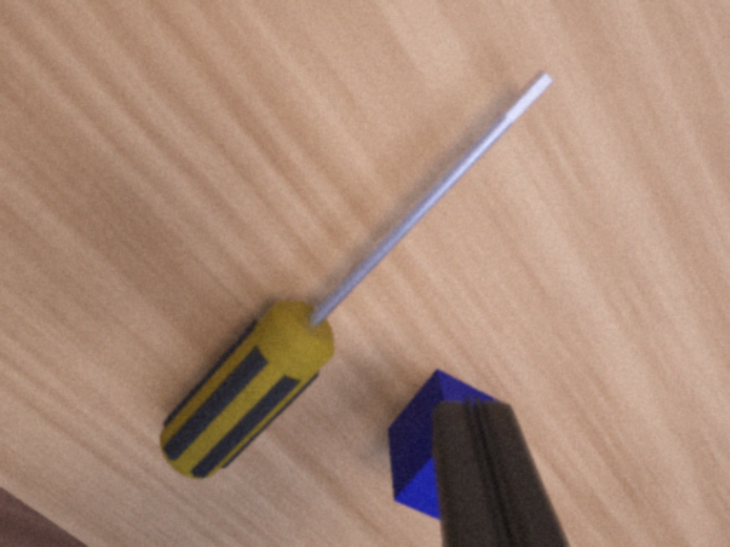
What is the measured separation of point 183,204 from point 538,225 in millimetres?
81

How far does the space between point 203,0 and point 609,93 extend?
83 millimetres

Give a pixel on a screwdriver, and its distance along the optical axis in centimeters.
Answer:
[297,336], 10.8 centimeters

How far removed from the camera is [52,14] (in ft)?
0.31

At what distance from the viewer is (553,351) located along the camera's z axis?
0.13 metres

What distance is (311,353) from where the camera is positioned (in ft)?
0.36

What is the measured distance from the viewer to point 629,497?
155mm

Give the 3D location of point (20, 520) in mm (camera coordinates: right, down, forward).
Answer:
(-106, 76, 154)

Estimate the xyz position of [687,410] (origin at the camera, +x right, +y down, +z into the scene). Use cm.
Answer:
(9.0, 3.8, 14.0)

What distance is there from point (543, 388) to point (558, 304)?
26 mm

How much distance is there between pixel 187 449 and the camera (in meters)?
0.12

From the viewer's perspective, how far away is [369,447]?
144 mm

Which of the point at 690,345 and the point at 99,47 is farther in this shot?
the point at 690,345

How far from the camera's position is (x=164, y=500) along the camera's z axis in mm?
152

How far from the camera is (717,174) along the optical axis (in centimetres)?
11.2

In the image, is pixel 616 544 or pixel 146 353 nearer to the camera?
pixel 146 353

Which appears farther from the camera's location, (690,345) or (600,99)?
(690,345)
